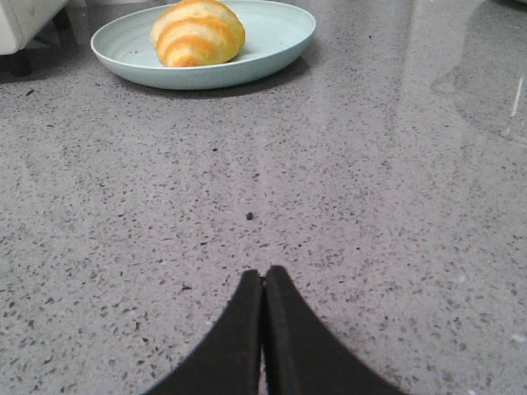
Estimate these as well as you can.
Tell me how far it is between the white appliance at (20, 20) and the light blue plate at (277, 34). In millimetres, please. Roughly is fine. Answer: Best guess: 229mm.
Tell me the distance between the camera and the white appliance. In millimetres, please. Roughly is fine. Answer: It's 341mm away.
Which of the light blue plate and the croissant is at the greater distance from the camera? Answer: The light blue plate.
